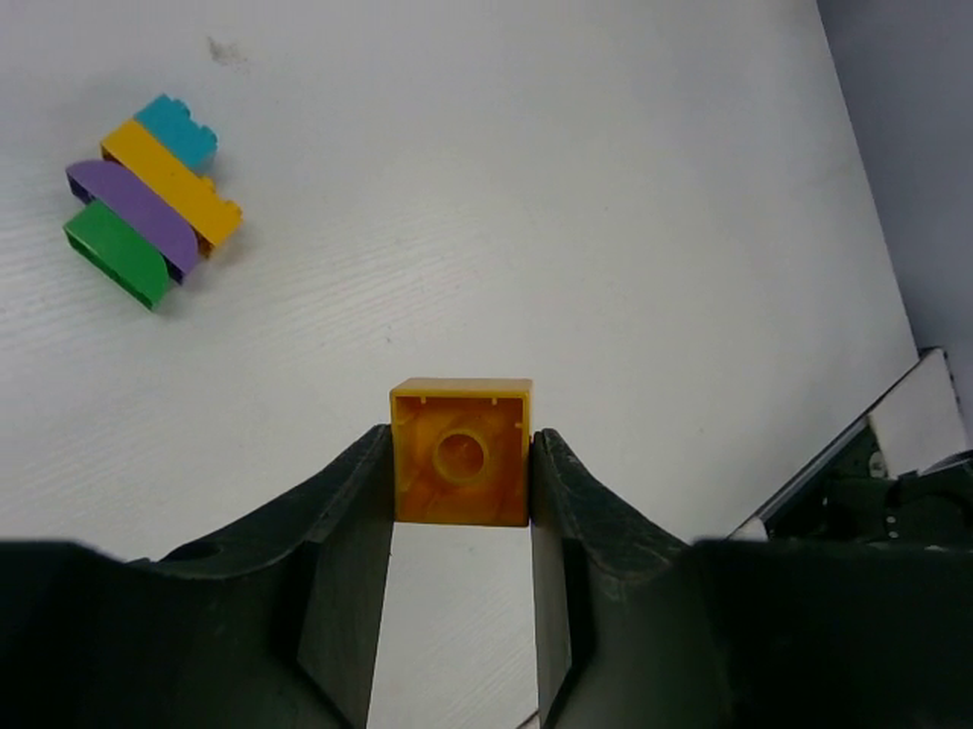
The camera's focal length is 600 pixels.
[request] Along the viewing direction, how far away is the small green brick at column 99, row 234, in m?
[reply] 0.254 meters.
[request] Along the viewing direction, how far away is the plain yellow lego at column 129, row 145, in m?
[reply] 0.262 meters.
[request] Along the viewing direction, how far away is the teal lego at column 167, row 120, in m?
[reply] 0.271 meters.
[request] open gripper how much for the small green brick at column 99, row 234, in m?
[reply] About 0.023 meters, judging by the image.
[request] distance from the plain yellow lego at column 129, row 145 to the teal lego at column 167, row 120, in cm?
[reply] Approximately 2.1 centimeters.
